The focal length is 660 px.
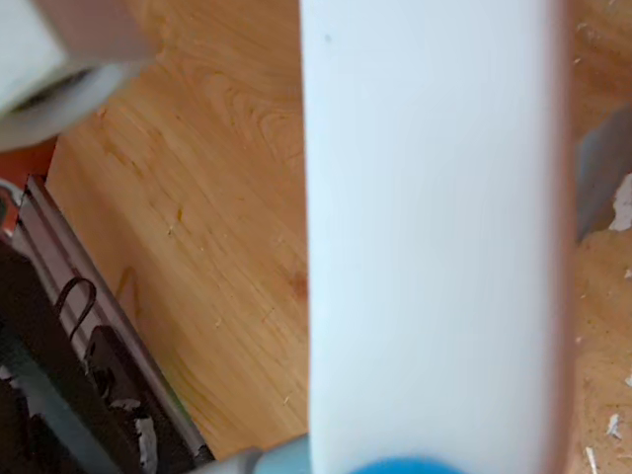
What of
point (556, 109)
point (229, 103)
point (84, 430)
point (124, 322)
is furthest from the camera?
point (124, 322)

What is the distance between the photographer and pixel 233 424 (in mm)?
381

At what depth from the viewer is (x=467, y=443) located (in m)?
0.065

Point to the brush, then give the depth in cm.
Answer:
(432,111), 6.7 cm

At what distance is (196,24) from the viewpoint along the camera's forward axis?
0.456m

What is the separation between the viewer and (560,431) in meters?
0.063

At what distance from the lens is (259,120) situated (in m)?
0.392

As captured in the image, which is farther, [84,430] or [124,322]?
[124,322]

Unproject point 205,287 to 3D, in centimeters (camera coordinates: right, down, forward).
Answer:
(-6.4, 3.0, 41.7)

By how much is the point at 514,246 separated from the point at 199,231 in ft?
1.233

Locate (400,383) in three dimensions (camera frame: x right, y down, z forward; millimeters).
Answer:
(9, 14, 68)

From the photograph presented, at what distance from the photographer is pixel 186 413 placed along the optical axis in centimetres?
42.2

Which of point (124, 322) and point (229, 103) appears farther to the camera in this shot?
point (124, 322)

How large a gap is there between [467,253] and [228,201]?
0.349 metres

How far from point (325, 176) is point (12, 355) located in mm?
114

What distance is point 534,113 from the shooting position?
63 millimetres

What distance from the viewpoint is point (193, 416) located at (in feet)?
1.352

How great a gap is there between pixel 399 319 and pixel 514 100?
0.023 m
